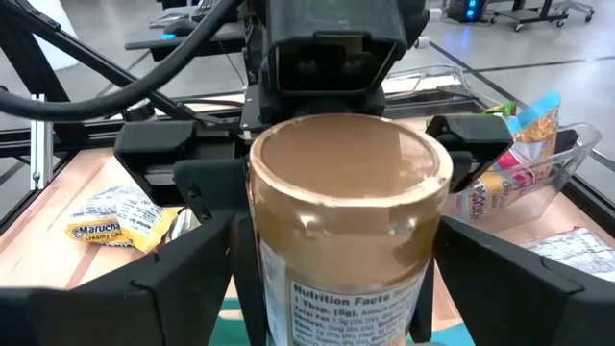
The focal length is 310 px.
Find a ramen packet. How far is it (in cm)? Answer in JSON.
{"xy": [118, 220], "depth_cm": 34.9}
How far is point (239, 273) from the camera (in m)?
0.123
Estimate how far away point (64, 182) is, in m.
0.487
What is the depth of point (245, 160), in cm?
13.7
